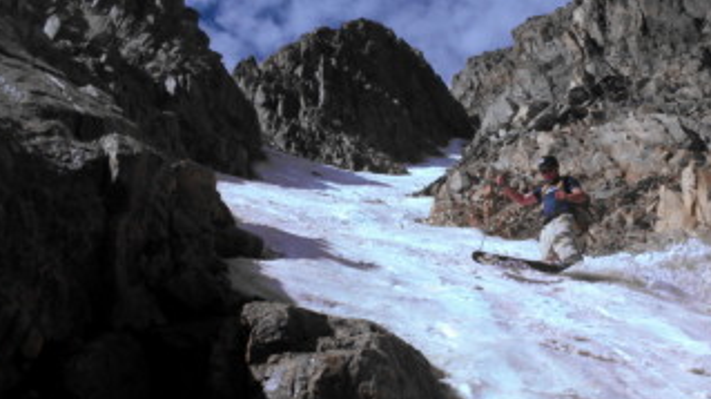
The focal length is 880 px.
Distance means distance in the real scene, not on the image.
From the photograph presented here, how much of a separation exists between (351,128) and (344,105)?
235 cm

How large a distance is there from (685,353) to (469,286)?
12.2 feet

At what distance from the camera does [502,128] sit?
165ft

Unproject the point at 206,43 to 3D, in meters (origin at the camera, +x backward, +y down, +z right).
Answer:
(-54.40, -9.47, -9.02)

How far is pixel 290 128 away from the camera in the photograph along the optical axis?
67.2 m

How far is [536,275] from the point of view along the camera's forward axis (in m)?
16.7

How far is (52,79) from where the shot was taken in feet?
35.5

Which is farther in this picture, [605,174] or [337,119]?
[337,119]

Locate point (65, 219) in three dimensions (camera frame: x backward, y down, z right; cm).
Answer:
(-786, 18, -253)

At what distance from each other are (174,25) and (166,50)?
11.5 feet

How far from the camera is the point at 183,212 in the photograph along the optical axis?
10381 millimetres

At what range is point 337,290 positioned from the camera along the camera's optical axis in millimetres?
12410

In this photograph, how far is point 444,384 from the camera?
9239mm

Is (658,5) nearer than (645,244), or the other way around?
(645,244)

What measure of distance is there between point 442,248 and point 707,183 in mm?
6399

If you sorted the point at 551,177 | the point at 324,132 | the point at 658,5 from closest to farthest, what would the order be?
the point at 551,177 < the point at 658,5 < the point at 324,132

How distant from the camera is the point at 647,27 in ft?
181

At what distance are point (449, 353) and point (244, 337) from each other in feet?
11.1

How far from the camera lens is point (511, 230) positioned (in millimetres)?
25101

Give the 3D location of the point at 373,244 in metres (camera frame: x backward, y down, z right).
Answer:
(-18.63, 0.95, 0.39)

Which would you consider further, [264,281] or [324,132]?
[324,132]

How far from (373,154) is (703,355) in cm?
5334

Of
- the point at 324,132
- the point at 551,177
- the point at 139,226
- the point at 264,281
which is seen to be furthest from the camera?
the point at 324,132
